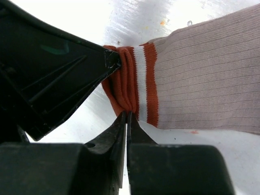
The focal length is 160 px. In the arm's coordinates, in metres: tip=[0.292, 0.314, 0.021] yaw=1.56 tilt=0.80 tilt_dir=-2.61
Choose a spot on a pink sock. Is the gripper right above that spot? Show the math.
Pink sock: at (203, 77)
Where the gripper would land: (130, 114)
Offset right in the picture ≈ 0.062 m
Offset up in the picture ≈ 0.038 m
Picture right, in the arm's axes = (cos(yaw), sin(yaw)) = (cos(1.56), sin(1.56)) = (0.011, 1.000)
Picture up, in the arm's axes = (-sin(yaw), cos(yaw)) = (-1.000, 0.011)
Move = offset right * picture right + offset up * picture up = 0.062 * (0.011, 1.000) + 0.038 * (-1.000, 0.011) = (-0.037, 0.062) m
Goal = tip + move = (0.292, 0.314) + (-0.037, 0.062) = (0.255, 0.376) m
Length of the move = sqrt((-0.037)^2 + 0.062^2) = 0.072 m
Lined up (within 0.02 m)? 0.072 >= 0.02, so no
